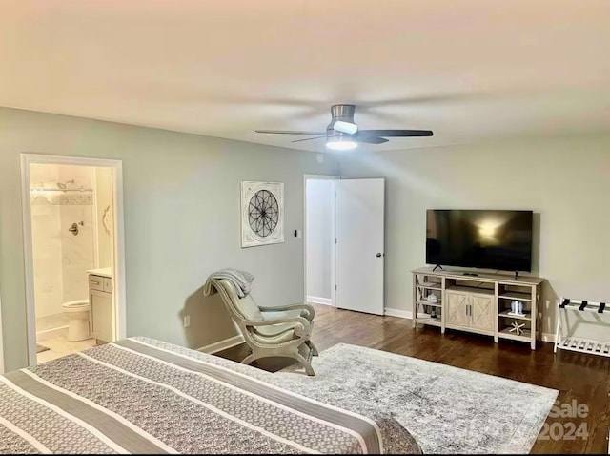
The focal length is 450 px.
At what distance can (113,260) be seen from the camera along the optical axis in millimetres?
4113

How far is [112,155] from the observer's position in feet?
13.1

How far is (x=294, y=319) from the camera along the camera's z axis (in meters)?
4.30

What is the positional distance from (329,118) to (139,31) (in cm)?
218

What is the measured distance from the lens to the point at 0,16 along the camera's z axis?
1.70 m

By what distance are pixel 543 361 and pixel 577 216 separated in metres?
1.68

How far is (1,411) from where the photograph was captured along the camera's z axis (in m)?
2.08

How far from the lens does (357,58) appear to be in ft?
7.36

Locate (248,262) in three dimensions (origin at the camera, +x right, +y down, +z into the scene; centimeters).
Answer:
(-68, 42, 544)

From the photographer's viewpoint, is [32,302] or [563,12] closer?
[563,12]

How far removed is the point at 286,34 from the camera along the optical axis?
6.31 feet

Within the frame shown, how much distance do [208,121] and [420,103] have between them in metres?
1.82

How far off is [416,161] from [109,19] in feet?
16.6

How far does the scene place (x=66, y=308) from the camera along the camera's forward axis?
5176 millimetres

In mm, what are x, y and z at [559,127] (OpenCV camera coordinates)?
(2463, -971, 4383)

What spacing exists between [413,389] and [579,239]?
276cm

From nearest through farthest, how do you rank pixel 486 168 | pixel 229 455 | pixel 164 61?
1. pixel 229 455
2. pixel 164 61
3. pixel 486 168

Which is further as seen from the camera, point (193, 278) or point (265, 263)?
point (265, 263)

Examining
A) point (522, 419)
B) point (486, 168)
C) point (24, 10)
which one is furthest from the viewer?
point (486, 168)

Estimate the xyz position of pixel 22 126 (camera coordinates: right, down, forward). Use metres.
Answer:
(-2.12, -0.76, 3.41)

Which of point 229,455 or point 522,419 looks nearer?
point 229,455

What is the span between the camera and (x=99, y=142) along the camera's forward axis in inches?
154

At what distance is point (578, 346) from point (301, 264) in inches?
133
